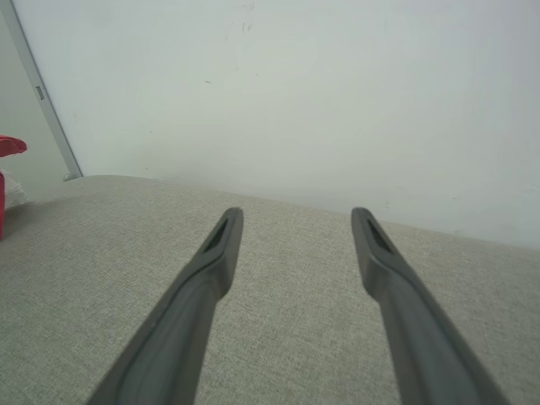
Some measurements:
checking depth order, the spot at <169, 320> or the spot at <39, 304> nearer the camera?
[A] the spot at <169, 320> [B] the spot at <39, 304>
A
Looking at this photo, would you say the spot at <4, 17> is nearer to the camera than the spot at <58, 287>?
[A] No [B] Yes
A
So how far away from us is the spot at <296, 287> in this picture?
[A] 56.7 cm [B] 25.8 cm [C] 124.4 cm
B
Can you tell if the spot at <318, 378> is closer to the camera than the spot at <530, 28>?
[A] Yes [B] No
A
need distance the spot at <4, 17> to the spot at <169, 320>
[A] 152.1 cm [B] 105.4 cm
B
